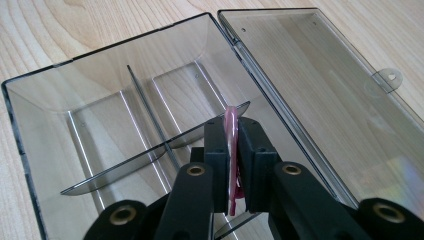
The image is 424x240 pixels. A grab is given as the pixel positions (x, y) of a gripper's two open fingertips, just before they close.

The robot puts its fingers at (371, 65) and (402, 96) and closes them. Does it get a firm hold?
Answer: No

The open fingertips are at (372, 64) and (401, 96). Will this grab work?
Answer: No

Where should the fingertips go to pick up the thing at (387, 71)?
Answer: [[368, 87], [403, 71]]

